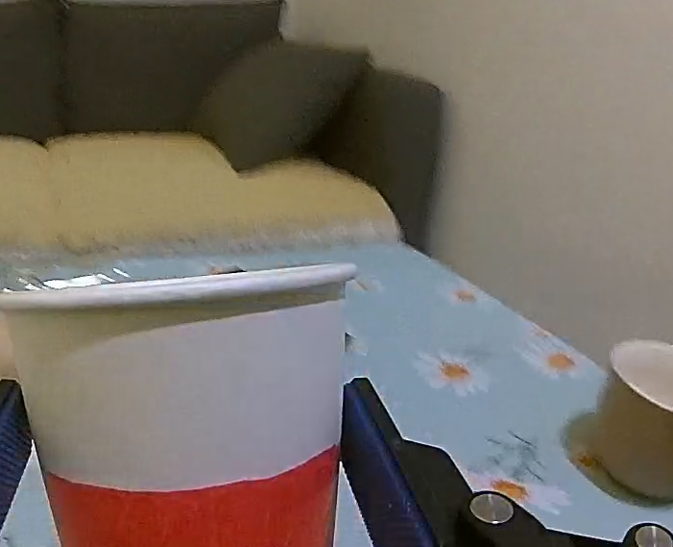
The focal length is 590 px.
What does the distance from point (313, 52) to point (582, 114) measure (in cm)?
55.5

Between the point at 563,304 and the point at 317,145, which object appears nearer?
the point at 563,304

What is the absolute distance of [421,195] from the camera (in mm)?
1090

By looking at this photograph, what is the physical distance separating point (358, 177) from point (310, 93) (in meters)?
0.18

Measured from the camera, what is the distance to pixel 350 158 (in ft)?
3.73

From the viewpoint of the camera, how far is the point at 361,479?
106 mm

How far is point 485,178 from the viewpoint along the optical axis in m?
0.99

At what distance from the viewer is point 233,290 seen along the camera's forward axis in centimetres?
8.4

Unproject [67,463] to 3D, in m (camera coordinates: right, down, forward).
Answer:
(-0.043, 0.032, 0.087)

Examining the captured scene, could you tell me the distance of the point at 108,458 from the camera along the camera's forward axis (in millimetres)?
84

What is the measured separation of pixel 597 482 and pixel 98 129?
1224mm

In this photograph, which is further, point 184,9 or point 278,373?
point 184,9

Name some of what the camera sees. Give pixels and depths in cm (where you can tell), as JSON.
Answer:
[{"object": "red band", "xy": [191, 502]}, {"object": "flowered tablecloth", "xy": [474, 368], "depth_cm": 45.7}, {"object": "sofa", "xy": [52, 137]}]

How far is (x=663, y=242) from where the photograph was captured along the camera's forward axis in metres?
0.70

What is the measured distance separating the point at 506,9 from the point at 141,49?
797 millimetres

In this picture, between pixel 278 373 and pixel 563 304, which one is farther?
pixel 563 304

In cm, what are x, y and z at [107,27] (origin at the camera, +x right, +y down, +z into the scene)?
(-49.7, -55.9, 118.4)

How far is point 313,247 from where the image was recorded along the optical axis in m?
0.97
